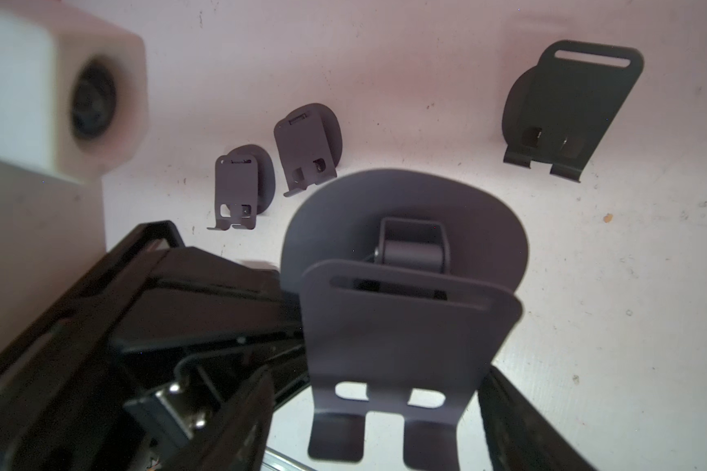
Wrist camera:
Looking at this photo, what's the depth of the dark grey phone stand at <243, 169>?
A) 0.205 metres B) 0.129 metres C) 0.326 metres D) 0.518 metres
C)
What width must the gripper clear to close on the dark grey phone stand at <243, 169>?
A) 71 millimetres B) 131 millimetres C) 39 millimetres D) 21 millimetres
A)
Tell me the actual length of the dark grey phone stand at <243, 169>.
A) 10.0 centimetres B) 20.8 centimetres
A)
